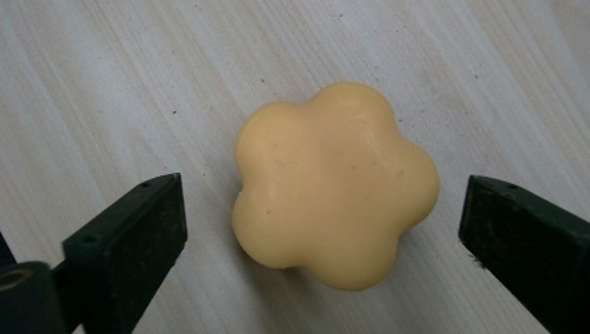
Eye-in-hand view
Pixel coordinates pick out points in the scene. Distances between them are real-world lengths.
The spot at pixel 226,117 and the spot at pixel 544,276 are eleven centimetres apart.
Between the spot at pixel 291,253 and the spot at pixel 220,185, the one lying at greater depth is the spot at pixel 220,185.
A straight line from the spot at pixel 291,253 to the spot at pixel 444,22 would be eleven centimetres long.
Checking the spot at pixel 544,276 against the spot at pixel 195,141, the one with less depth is the spot at pixel 544,276.
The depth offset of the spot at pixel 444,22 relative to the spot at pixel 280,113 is three centimetres.
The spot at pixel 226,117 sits twelve centimetres from the camera.
